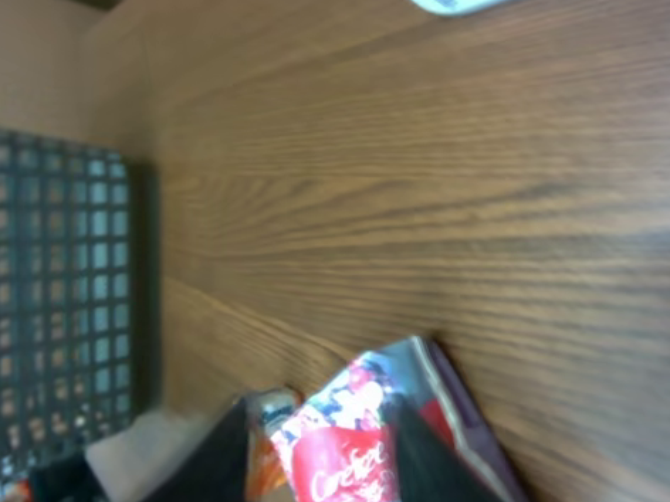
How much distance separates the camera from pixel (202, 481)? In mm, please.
I'd estimate 62 millimetres.
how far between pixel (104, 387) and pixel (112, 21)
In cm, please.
I get 55.4 centimetres.
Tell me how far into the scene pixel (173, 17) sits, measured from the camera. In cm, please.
About 53.4 centimetres.
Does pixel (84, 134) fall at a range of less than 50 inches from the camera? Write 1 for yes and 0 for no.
1
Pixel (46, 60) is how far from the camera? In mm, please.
It's about 812 millimetres away.
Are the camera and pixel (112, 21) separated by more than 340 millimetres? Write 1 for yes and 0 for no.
1
